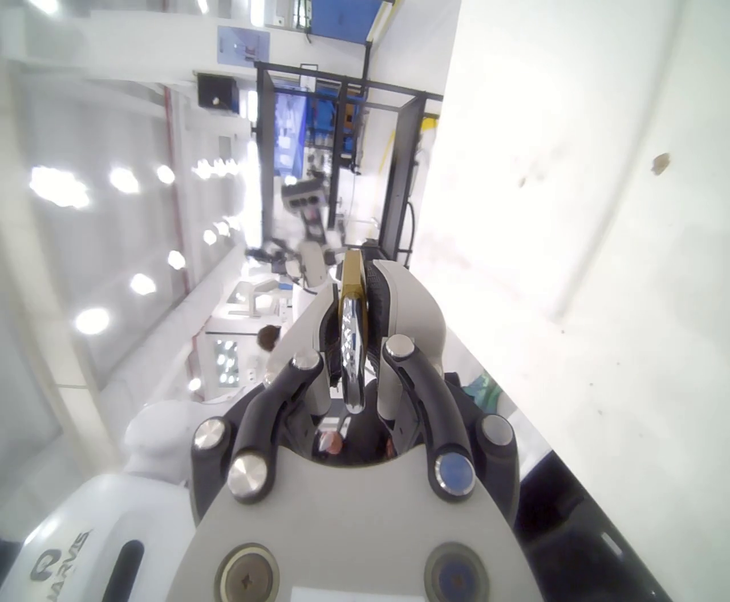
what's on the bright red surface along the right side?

That surface is white, not red, and it has a small brown spot near the top right.

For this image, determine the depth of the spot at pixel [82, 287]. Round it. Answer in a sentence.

From the look of it, the spot at pixel [82, 287] is 3.1 metres from the camera.

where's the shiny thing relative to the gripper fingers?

It's held between the two fingers.

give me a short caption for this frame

Wrist camera view of a two-finger robot gripper in a brightly lit indoor space with a white surface on the right.

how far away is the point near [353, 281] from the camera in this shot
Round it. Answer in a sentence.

The distance from the camera to the point near [353, 281] comes out to 0.1 metres.

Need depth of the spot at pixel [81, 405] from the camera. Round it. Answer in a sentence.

Measured from the camera, the spot at pixel [81, 405] is 2.7 metres away.

